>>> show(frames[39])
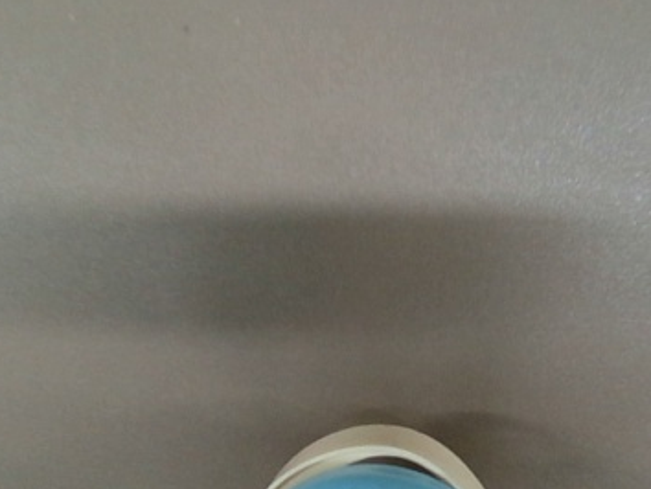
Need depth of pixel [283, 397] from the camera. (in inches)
7.1
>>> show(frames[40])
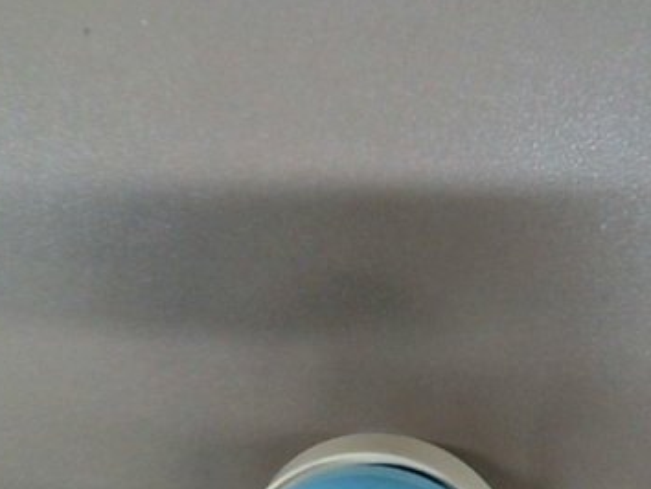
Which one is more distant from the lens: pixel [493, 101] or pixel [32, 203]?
pixel [32, 203]
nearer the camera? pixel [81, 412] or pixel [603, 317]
pixel [603, 317]
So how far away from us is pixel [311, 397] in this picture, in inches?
6.0
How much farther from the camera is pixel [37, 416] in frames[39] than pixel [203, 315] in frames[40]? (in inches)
1.5
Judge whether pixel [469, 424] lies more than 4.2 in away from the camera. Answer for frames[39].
yes
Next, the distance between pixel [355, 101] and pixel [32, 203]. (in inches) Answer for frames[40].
3.0
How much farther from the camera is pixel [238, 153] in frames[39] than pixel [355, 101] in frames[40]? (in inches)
1.3
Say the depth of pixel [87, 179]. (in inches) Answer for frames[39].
7.5
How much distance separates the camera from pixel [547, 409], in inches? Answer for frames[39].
6.5
